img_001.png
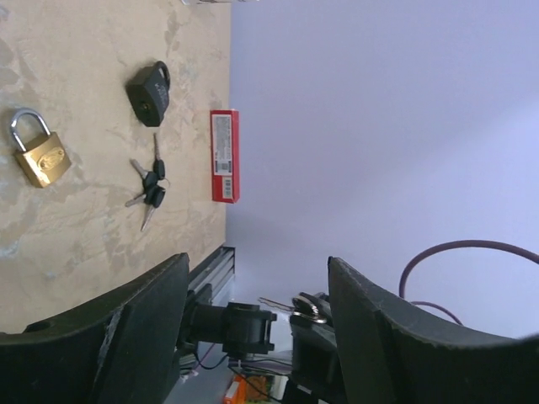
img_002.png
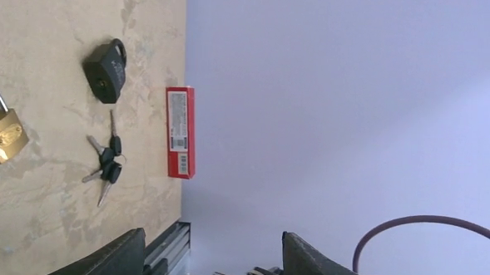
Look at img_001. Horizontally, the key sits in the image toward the left.
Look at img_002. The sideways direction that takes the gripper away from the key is right.
